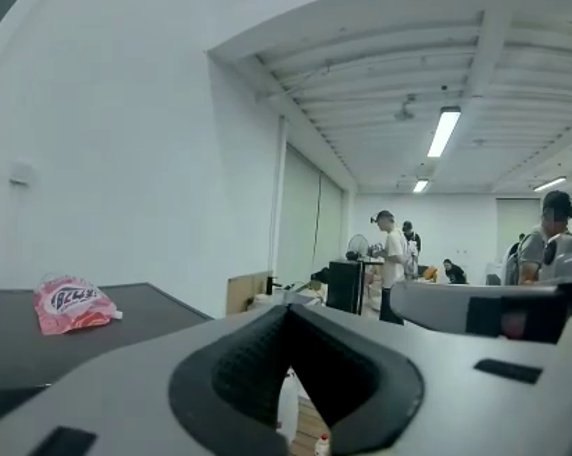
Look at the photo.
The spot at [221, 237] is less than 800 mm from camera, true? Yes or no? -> No
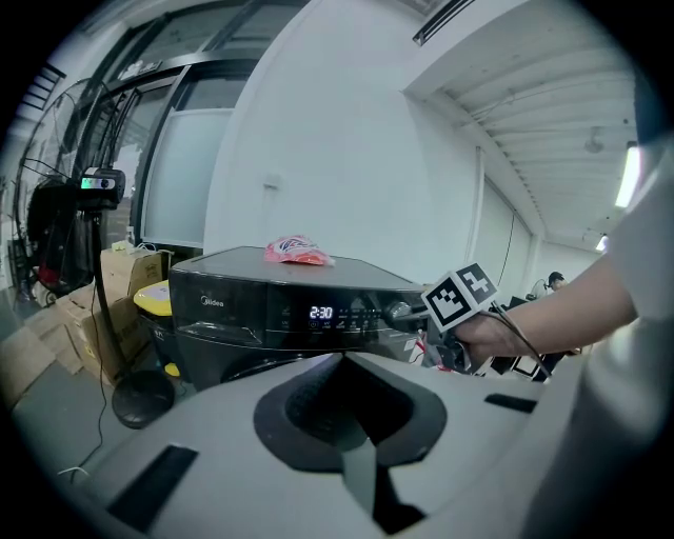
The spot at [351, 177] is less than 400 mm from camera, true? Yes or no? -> No
